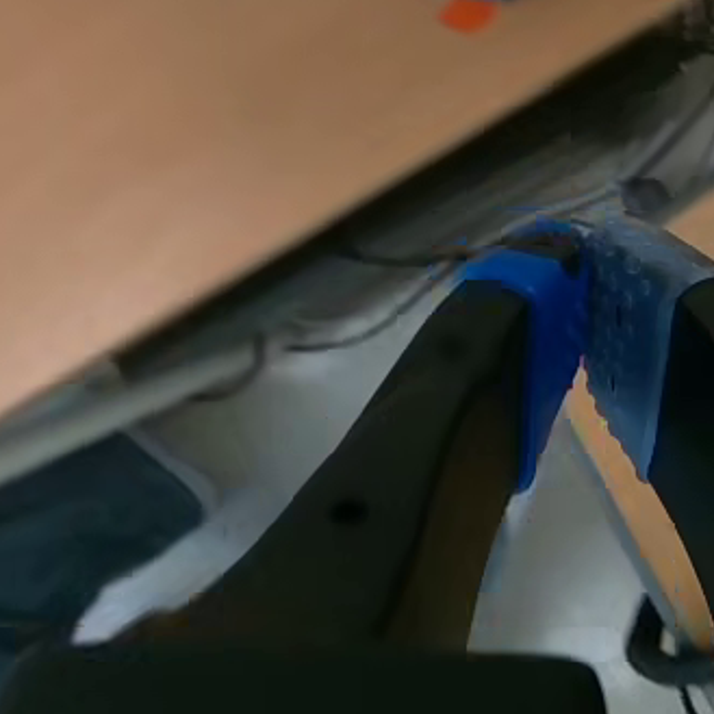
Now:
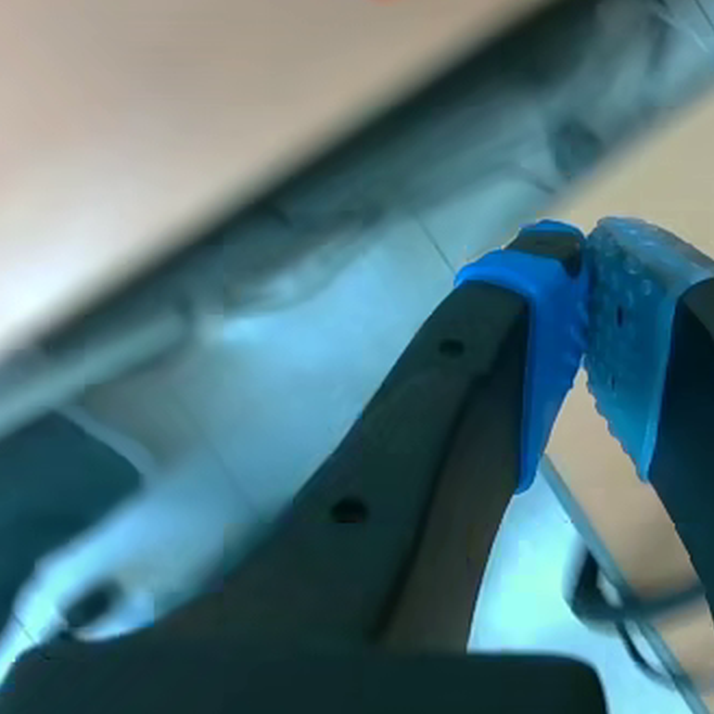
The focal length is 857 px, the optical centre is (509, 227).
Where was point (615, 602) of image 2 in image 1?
[671, 650]
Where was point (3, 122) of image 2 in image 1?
[108, 142]
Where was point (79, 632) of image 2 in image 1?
hidden
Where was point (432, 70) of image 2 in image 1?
[515, 107]
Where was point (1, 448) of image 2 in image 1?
[72, 466]
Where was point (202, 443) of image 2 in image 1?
[263, 477]
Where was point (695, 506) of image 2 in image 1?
on the gripper
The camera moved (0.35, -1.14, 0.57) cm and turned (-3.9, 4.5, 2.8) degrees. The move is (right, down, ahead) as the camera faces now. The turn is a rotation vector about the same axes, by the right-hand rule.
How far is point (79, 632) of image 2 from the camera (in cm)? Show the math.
Same point in image 1: hidden, so can't triangulate
Depth by eye: about 129.6 cm
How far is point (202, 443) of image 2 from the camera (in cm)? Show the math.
Same point in image 1: (263, 477)
Lens distortion: small
With the camera's turn undone = (263, 477) rotated by (3.9, -4.5, -2.8) degrees = (205, 434)
Shift in y = 434 - 443 = -9 px, too small to triangulate
Depth by eye: about 125.1 cm
